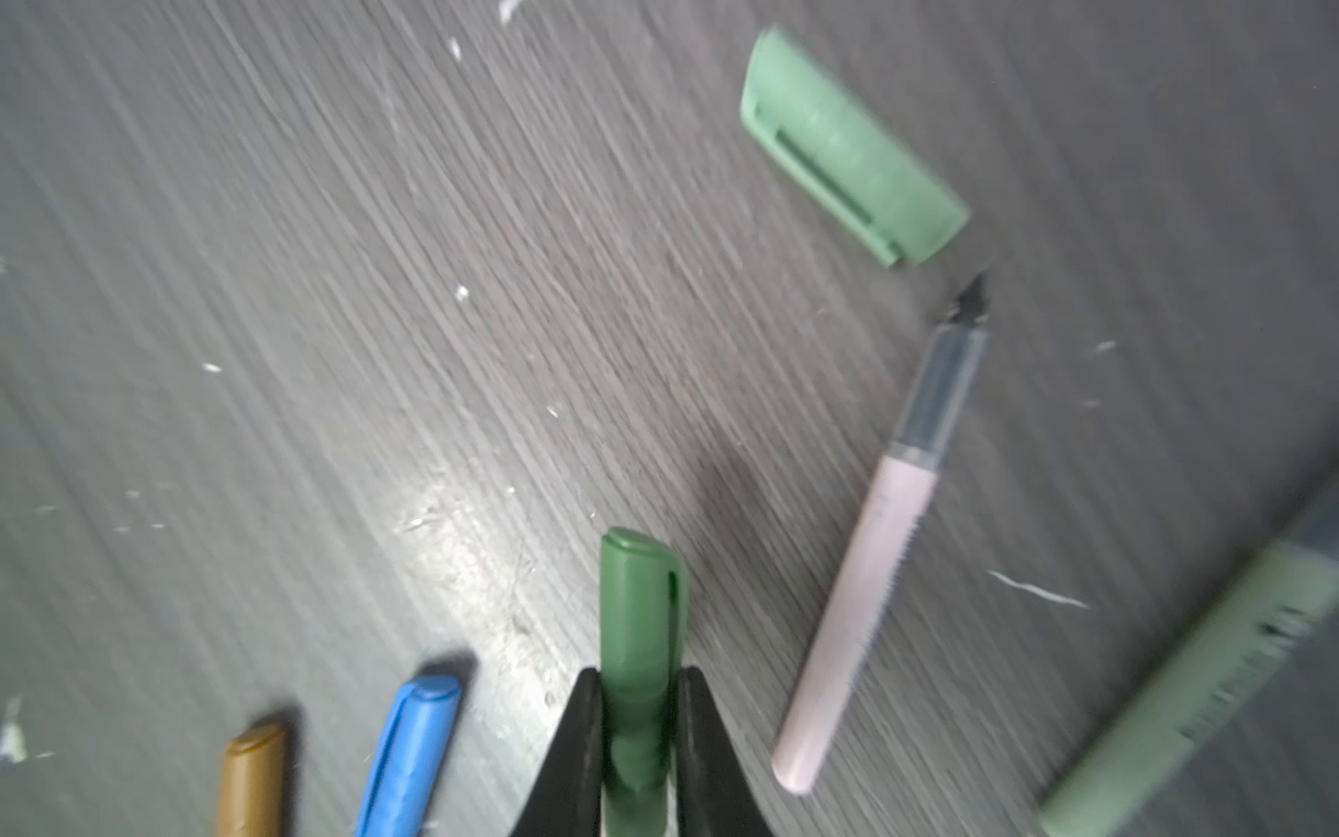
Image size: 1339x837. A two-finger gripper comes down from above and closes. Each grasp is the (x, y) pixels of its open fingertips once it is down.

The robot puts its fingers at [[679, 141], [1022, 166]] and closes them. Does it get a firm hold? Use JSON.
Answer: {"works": false, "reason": "slips"}

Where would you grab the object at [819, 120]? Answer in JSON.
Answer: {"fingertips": [[702, 24], [990, 284]]}

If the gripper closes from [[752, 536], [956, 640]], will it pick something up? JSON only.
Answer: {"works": true}

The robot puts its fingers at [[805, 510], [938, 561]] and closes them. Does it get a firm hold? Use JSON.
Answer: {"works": true}

